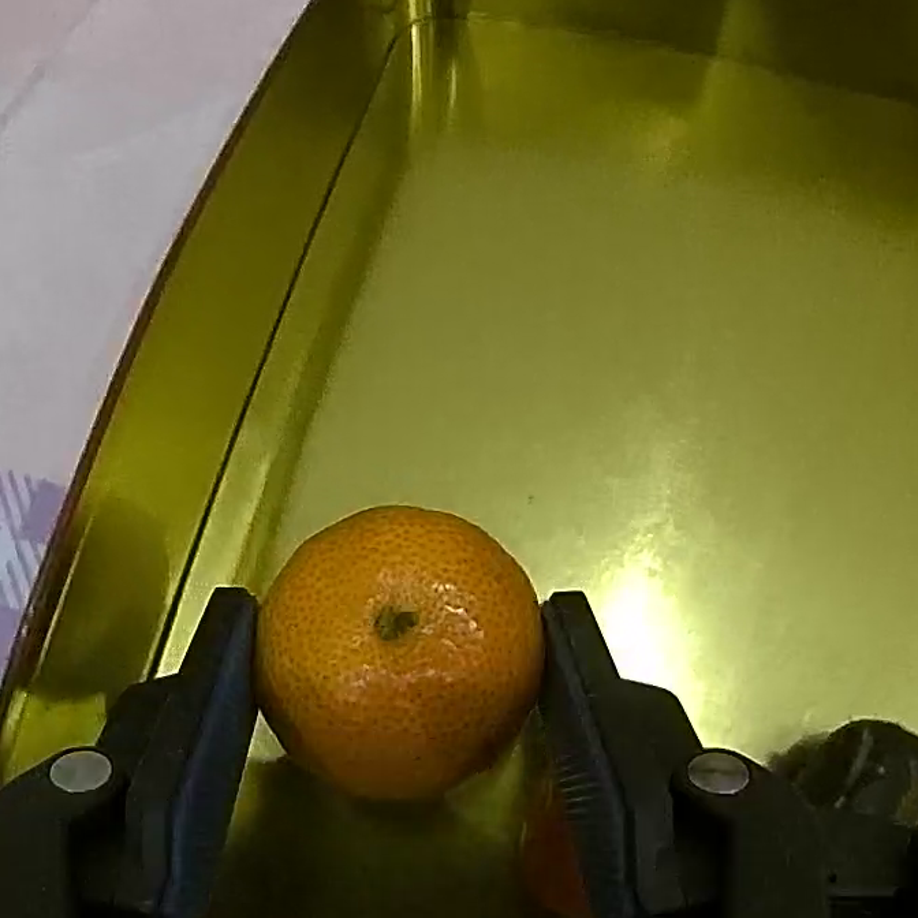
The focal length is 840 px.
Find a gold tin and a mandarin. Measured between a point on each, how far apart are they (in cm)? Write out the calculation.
Gold tin: at (664, 68), depth ≈ 20.5 cm
Mandarin: at (398, 649), depth ≈ 10.1 cm
Difference in the image plane ≈ 13.8 cm
Depth difference = 20.5 - 10.1 = 10.4 cm
Total distance = sqrt(difference in the image plane^2 + depth difference^2) = sqrt(13.8^2 + 10.4^2) = 17.3 cm
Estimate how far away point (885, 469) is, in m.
0.148
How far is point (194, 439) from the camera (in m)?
0.139
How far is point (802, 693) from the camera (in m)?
0.130
